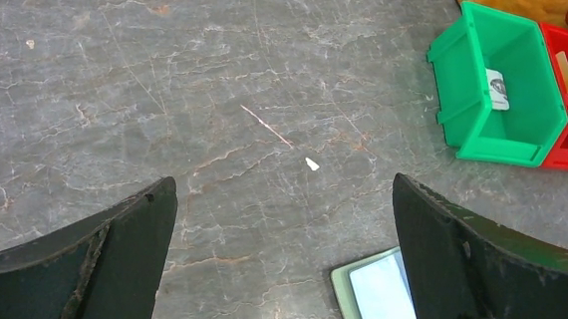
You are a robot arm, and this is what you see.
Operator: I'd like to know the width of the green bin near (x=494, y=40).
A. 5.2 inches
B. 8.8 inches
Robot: A.
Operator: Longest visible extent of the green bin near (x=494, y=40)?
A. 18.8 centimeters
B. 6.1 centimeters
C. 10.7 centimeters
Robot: A.
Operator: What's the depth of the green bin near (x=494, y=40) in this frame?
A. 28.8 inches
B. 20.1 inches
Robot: B.
